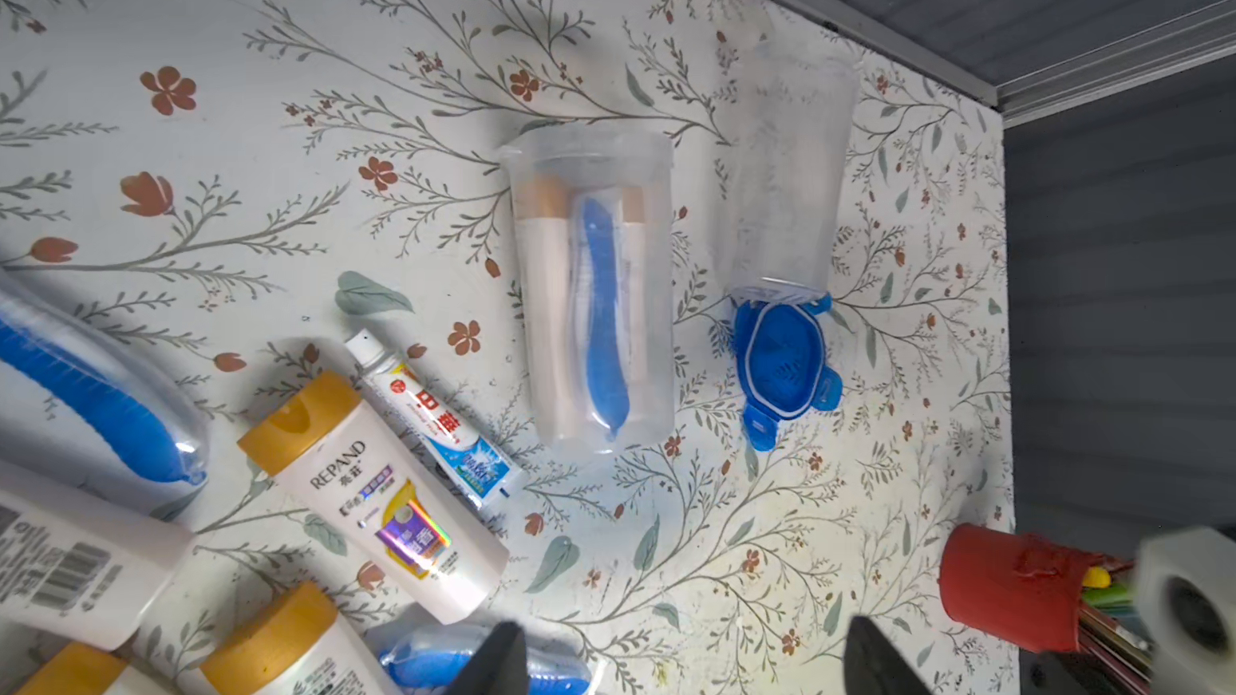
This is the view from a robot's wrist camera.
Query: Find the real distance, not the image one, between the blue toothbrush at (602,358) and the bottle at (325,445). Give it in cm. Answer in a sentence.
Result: Measured in 3D, the distance from the blue toothbrush at (602,358) to the bottle at (325,445) is 11.8 centimeters.
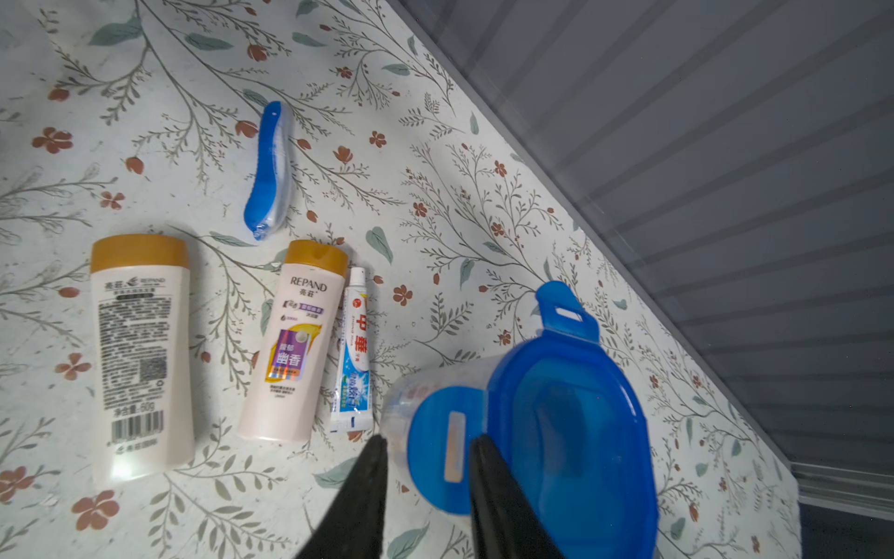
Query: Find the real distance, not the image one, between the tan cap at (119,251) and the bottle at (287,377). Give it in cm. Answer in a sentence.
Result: Measured in 3D, the distance from the tan cap at (119,251) to the bottle at (287,377) is 10.9 centimeters.
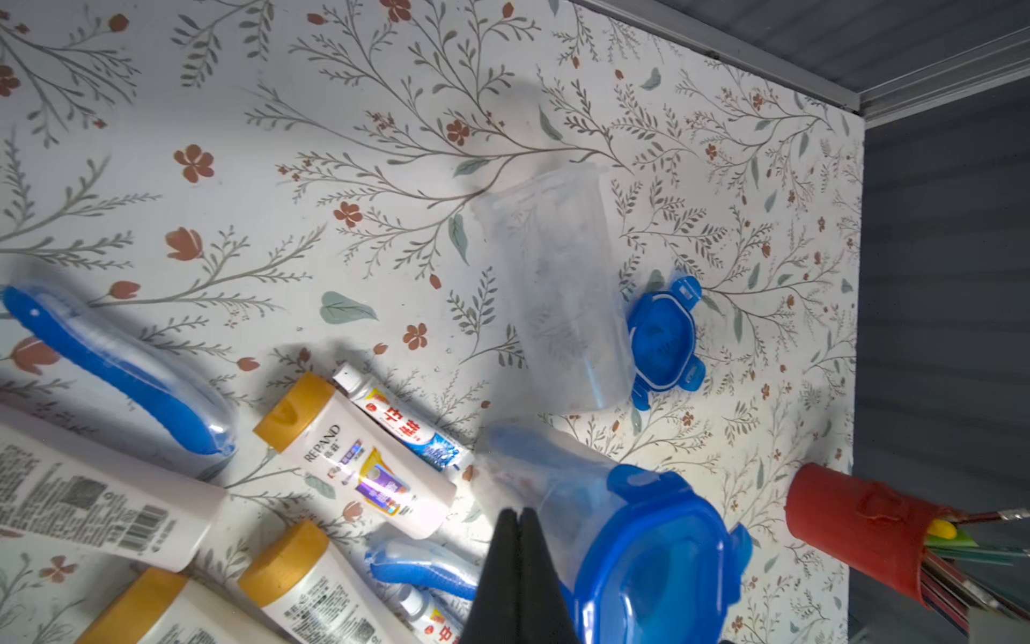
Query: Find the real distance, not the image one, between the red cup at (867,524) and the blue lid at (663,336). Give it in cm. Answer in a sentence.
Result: Measured in 3D, the distance from the red cup at (867,524) to the blue lid at (663,336) is 29.8 centimeters.
